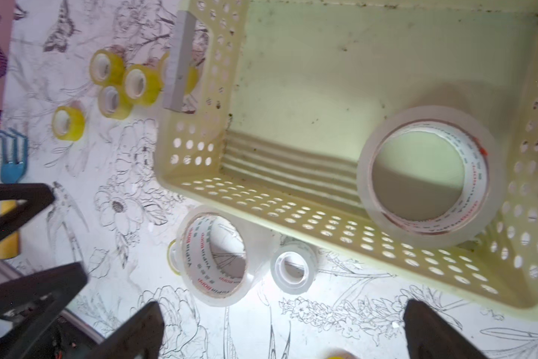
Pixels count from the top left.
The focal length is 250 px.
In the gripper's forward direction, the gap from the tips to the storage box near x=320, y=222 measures 4.4 inches.
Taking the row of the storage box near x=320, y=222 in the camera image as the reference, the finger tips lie below it.
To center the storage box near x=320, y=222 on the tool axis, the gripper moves 1.2 inches right and 1.6 inches down.
